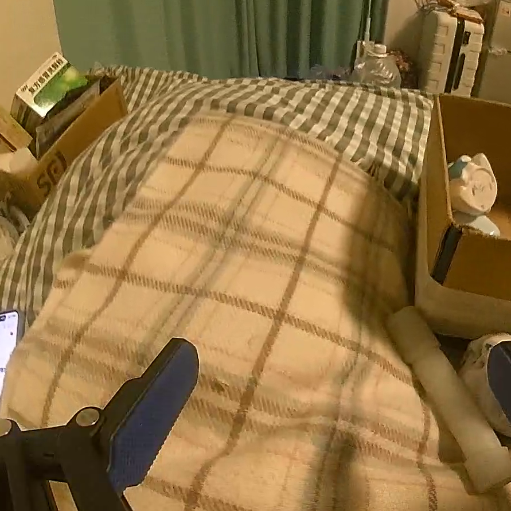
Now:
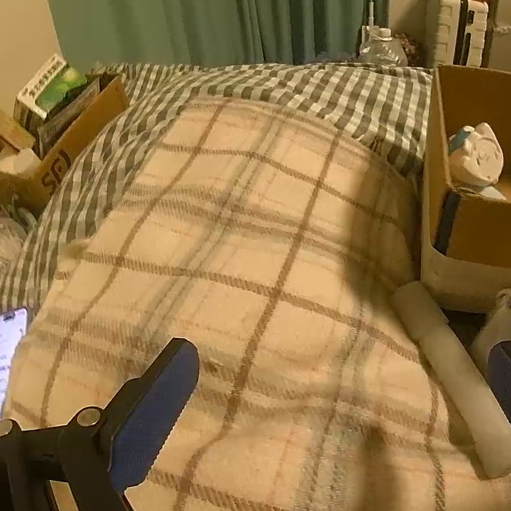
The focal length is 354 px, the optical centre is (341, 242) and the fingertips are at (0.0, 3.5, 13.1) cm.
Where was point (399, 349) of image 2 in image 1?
[394, 372]
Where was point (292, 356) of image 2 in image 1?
[294, 376]
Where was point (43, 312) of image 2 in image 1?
[41, 320]
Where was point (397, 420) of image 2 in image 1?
[391, 438]
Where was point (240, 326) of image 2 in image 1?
[246, 346]
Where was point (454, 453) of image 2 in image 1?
[445, 469]
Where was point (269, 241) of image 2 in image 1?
[272, 263]
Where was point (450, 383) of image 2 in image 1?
[441, 404]
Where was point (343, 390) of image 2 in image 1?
[343, 409]
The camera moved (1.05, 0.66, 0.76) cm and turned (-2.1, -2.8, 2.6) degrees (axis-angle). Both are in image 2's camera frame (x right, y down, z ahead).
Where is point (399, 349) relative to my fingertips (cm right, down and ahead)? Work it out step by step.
In image 1: (394, 372)
Lens distortion: small
With the camera's turn undone = (394, 372) rotated by (2.1, 2.8, -2.6) degrees = (417, 356)
Shift in x = 417 - 399 = 18 px
Pixels from centre = 417 - 341 = 76 px
Depth = (focal length * move right - pixels from centre * move ahead) / shift = (354 * 1.05 - 76 * 0.76) / 18 = (371.7 - 57.76) / 18 = 313.94 / 18 = 17.4 cm
Right of the camera: about 2.9 cm
Down from the camera: about 5.5 cm
From the fingertips = (right, down, depth) - fingertips = (2.9, 5.5, 17.4) - (0.0, 3.5, 13.1) = (2.9, 2.0, 4.3) cm
Would the fingertips close on that exact spot? no
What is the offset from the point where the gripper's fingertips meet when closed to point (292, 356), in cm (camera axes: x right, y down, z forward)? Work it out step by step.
In image 1: (294, 376)
Lens distortion: small
With the camera's turn undone = (294, 376) rotated by (2.1, 2.8, -2.6) degrees = (318, 362)
Shift in x = 318 - 292 = 26 px
Pixels from centre = 318 - 341 = -23 px
Depth = (focal length * move right - pixels from centre * move ahead) / shift = (354 * 1.05 - (-23) * 0.76) / 26 = (371.7 - (-17.48)) / 26 = 389.18 / 26 = 15.0 cm
Right of the camera: about -2.2 cm
Down from the camera: about 5.0 cm
From the fingertips = (right, down, depth) - fingertips = (-2.2, 5.0, 15.0) - (0.0, 3.5, 13.1) = (-2.2, 1.5, 1.9) cm
Would the fingertips close on that exact spot? no
